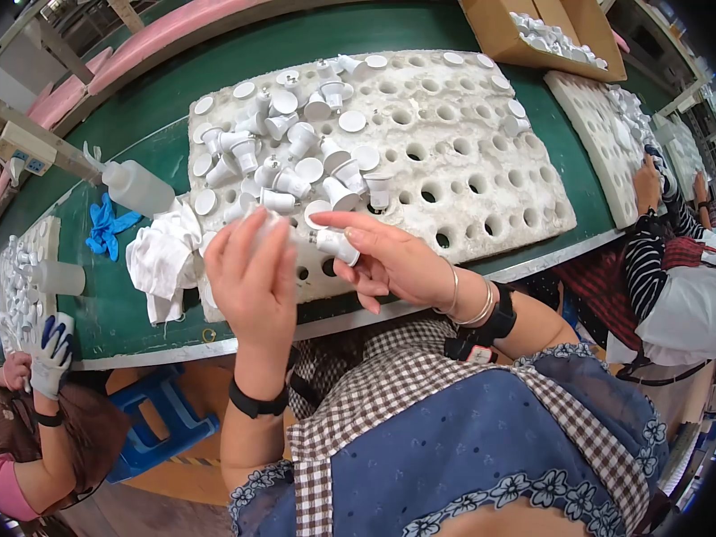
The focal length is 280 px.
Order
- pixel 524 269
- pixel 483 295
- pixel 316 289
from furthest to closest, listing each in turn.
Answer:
1. pixel 524 269
2. pixel 316 289
3. pixel 483 295

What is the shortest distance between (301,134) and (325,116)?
50mm

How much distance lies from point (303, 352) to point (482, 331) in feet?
1.06

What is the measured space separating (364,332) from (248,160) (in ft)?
0.96

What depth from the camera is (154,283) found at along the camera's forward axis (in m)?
0.29

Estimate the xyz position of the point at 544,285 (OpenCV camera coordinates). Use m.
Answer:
(0.569, 0.051, 0.696)

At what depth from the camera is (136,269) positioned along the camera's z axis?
27.6 centimetres

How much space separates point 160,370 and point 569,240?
4.409ft

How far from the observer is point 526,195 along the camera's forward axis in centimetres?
32.6

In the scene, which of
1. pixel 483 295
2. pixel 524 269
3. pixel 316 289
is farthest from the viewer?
pixel 524 269

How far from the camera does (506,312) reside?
0.865ft

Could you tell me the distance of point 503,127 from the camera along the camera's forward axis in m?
0.35

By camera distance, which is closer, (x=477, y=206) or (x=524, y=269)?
(x=477, y=206)

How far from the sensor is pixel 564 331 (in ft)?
0.89

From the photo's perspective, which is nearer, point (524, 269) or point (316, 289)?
point (316, 289)

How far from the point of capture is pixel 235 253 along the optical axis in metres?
0.21

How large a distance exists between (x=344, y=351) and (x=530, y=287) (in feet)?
2.34

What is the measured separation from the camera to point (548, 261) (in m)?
0.35

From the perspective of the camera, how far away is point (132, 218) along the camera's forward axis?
1.099ft

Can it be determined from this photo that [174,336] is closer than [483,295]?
No

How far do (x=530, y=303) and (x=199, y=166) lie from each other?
461mm

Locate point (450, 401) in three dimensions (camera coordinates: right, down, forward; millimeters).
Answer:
(77, 108, 197)

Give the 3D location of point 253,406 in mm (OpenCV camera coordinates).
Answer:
(-107, 147, 249)
